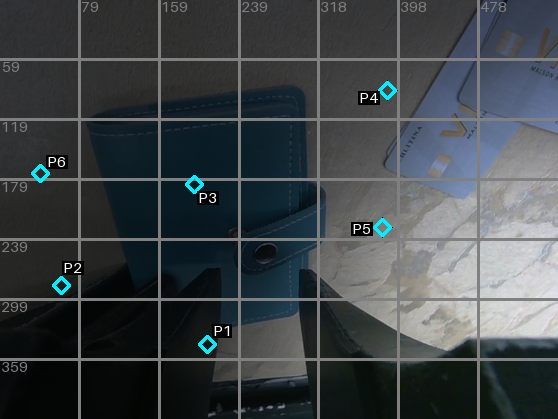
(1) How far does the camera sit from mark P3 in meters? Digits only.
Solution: 0.14
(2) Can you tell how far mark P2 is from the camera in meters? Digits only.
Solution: 0.17
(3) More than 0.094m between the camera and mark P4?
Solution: Yes
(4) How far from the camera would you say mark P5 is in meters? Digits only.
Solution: 0.19
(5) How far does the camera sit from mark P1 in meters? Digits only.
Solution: 0.11
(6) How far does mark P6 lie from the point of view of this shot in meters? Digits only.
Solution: 0.14
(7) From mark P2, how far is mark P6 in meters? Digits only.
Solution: 0.06
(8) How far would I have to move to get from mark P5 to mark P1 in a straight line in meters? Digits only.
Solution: 0.12
